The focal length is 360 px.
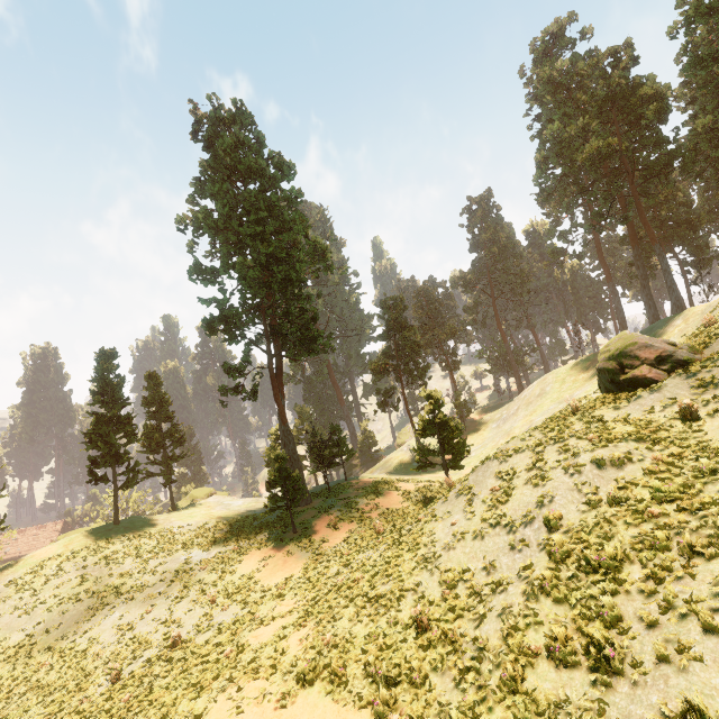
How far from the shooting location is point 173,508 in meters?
40.9

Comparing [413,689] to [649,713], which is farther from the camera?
[413,689]

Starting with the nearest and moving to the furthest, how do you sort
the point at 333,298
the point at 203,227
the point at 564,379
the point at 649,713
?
the point at 649,713 → the point at 203,227 → the point at 564,379 → the point at 333,298

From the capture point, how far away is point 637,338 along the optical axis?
1638cm

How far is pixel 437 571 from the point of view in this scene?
522 inches

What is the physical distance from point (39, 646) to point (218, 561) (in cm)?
1031

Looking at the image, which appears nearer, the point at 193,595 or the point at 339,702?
the point at 339,702

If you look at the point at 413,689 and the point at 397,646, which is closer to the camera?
the point at 413,689

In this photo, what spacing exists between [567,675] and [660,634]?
2055 millimetres

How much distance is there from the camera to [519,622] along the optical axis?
9.20 meters

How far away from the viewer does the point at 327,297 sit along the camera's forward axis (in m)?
79.8

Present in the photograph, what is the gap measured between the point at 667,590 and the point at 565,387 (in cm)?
4078

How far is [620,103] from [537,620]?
53.9m

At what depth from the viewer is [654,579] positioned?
7875 millimetres

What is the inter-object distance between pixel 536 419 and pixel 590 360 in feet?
41.3

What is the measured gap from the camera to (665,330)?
3341cm

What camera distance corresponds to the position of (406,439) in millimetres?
67750

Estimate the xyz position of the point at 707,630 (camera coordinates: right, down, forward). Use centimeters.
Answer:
(612, 478, 633)

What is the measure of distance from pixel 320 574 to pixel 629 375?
1814cm

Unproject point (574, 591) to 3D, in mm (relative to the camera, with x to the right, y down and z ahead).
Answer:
(5349, 5767, 8938)

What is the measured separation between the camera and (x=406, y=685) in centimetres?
973

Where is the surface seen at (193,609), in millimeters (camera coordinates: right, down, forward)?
(-9492, 14319, 20594)

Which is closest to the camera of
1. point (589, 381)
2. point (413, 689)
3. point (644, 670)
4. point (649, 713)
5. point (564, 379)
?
point (649, 713)
